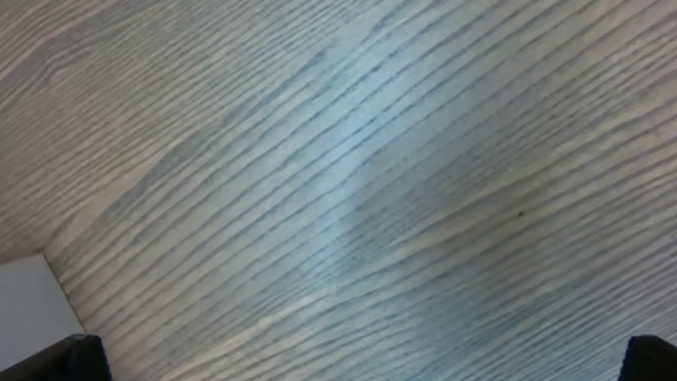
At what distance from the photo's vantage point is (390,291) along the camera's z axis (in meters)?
0.325

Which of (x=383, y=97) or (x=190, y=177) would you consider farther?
(x=190, y=177)

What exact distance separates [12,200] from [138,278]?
0.099m

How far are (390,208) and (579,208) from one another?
0.357 feet

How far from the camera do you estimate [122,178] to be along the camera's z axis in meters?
0.343

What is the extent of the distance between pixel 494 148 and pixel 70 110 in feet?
0.866

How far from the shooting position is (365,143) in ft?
1.048

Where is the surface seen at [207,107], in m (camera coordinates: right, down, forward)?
(-0.080, -0.051, 0.331)

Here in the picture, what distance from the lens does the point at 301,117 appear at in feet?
1.062

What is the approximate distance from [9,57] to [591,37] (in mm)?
358

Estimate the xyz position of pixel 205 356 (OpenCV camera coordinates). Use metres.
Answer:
(-0.083, 0.104, 0.345)

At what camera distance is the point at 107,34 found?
1.105 ft

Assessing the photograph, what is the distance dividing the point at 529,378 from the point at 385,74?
0.650ft

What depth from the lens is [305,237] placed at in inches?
12.97

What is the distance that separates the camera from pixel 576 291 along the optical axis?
30.9 cm

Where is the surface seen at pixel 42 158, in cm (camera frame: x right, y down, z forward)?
(-19.0, -2.1, 35.0)

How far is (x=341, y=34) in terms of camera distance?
1.037ft

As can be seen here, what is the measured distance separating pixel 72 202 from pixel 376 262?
7.78 inches

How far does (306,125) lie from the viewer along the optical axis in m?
0.324

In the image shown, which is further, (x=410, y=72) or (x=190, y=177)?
(x=190, y=177)

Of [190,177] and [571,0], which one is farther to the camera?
[190,177]
